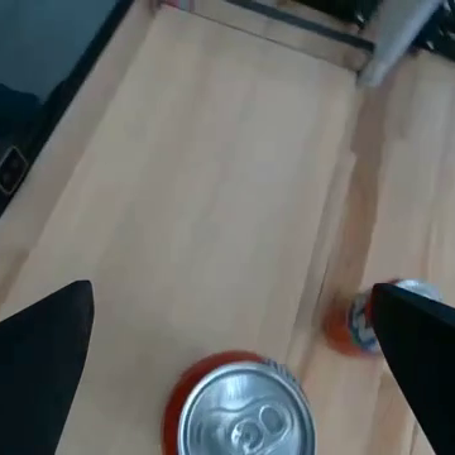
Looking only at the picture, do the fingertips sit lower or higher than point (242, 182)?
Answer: lower
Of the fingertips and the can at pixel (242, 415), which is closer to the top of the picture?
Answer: the fingertips
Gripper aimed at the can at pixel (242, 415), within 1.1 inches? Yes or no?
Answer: no
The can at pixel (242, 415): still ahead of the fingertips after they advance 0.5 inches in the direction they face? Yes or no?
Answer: yes
